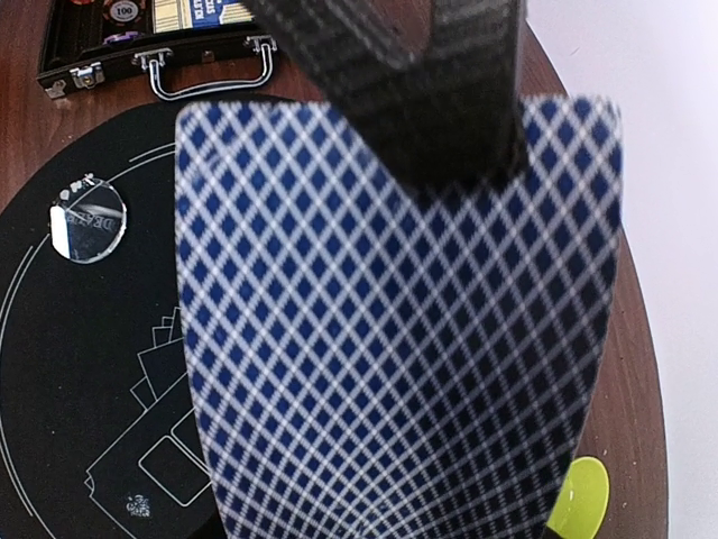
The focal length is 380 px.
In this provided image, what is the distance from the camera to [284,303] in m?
0.053

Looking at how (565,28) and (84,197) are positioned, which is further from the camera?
(565,28)

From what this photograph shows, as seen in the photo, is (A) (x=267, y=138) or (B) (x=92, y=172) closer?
(A) (x=267, y=138)

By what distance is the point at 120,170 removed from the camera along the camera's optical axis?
9.41 inches

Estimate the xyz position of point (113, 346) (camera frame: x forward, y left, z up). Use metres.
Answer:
(0.217, 0.170, -0.054)

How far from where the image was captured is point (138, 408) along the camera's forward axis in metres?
0.214

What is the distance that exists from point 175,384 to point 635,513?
23.24 inches

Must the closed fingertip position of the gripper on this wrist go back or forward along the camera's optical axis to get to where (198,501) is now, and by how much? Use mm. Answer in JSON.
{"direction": "forward", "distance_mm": 121}

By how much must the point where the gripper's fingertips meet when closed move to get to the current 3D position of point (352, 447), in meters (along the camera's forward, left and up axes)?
(-0.034, 0.003, 0.025)

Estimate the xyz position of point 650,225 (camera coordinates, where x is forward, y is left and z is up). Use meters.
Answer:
(0.407, -0.381, 0.055)

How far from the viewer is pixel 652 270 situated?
1.363 feet

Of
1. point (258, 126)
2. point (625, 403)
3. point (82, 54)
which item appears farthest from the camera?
point (625, 403)

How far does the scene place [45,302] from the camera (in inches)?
7.97

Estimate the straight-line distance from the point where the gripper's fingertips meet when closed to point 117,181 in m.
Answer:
0.262

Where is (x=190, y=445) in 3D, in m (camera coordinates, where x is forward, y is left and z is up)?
(0.221, 0.118, -0.122)

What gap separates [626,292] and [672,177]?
0.532 feet

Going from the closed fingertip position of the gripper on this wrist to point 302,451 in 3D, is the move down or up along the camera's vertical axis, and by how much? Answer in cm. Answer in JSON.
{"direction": "up", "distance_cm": 2.4}

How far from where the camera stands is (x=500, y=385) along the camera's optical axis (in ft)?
0.174

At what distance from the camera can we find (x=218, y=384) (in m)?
0.054

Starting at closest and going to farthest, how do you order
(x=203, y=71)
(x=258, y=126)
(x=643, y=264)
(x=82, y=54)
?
(x=258, y=126)
(x=82, y=54)
(x=203, y=71)
(x=643, y=264)

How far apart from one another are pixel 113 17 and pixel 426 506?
39.1cm

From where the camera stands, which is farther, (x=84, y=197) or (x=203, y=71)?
(x=203, y=71)

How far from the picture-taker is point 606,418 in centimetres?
36.2

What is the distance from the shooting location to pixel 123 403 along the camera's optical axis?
0.693ft

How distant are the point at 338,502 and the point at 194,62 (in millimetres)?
337

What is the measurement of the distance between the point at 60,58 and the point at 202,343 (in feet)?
1.025

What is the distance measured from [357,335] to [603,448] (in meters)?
0.459
